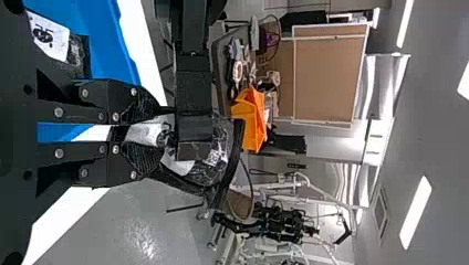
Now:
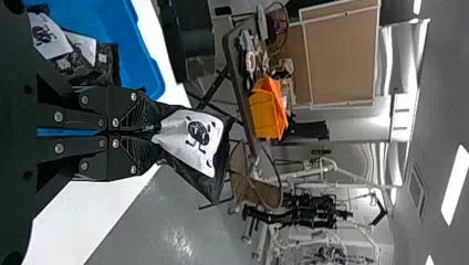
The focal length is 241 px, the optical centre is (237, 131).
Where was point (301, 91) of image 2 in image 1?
[284, 104]
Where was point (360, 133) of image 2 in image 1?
[335, 152]
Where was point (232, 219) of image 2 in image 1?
[200, 224]
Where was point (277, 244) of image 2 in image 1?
[242, 253]
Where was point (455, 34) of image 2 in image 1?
[430, 72]
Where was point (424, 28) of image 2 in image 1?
[404, 62]
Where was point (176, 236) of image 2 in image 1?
[138, 239]
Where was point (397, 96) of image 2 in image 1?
[373, 122]
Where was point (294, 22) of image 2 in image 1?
[286, 37]
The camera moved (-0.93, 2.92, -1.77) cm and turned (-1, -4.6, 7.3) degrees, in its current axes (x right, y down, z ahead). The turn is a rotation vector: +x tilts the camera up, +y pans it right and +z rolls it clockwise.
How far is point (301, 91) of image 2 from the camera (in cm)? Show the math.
Same point in image 1: (284, 104)
Lens distortion: small
With the camera's turn undone = (284, 104) rotated by (1, 4.6, -7.3) degrees = (300, 92)
Disparity in x = 300 - 301 = -1 px, too small to triangulate
Estimated depth ~ 356.2 cm
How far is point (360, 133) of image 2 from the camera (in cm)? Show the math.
Same point in image 1: (335, 152)
Lens distortion: small
With the camera's turn undone = (335, 152) rotated by (1, 4.6, -7.3) degrees = (360, 134)
Disparity in y = 134 - 133 = 1 px, too small to triangulate
Estimated depth ~ 459.7 cm
